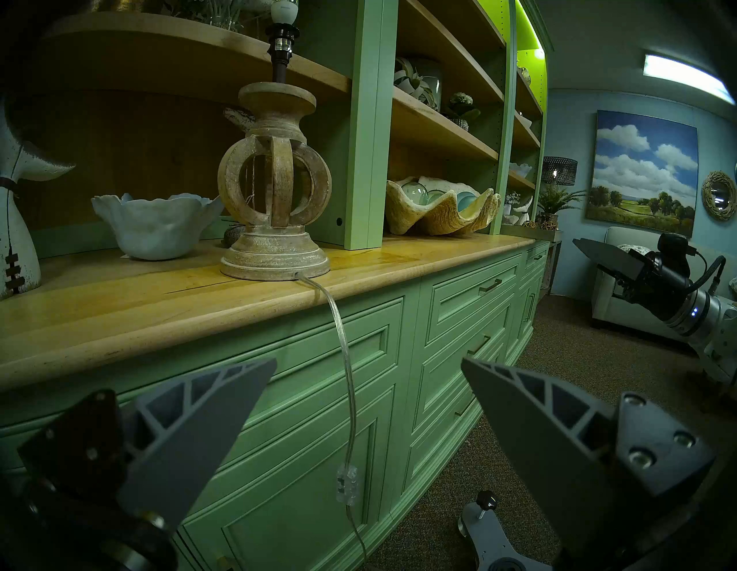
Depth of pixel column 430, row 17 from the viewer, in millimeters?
Close to 603 mm.

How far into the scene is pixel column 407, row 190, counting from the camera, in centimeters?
Depth: 86.3 cm.

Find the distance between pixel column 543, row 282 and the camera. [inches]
That's 107.6 in.

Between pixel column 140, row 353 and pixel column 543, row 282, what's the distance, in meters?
About 3.225 m apart.

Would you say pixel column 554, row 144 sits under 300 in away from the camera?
yes

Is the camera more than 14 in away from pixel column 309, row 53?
yes

